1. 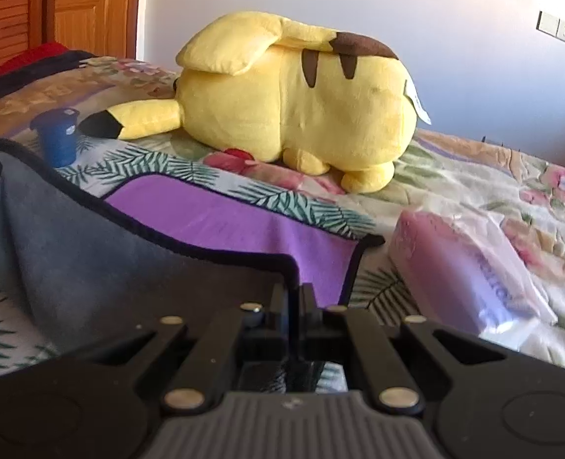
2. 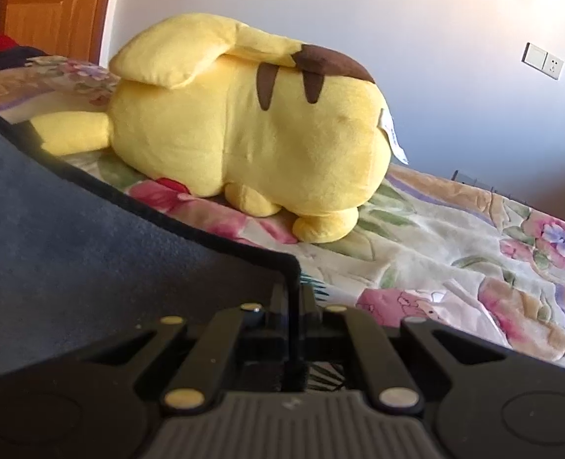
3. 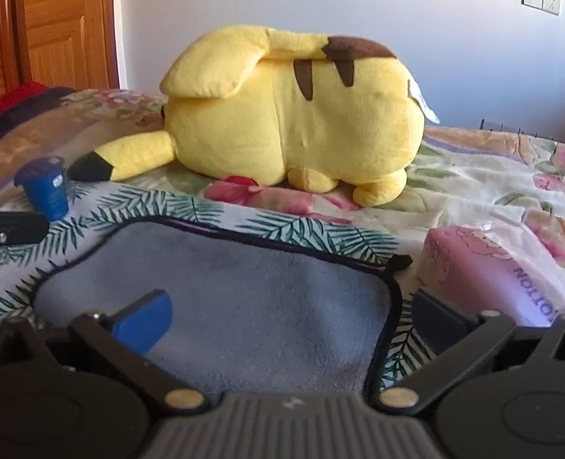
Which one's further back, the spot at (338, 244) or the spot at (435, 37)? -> The more distant is the spot at (435, 37).
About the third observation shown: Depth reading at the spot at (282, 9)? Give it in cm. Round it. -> That's 129 centimetres.
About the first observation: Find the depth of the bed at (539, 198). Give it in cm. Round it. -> The depth is 57 centimetres.
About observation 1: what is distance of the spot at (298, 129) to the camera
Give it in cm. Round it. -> The depth is 50 centimetres.
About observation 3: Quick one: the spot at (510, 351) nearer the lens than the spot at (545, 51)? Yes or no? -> yes
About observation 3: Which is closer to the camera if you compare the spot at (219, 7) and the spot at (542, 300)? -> The nearer one is the spot at (542, 300).
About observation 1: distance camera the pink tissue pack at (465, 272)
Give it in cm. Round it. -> Roughly 27 centimetres from the viewpoint.
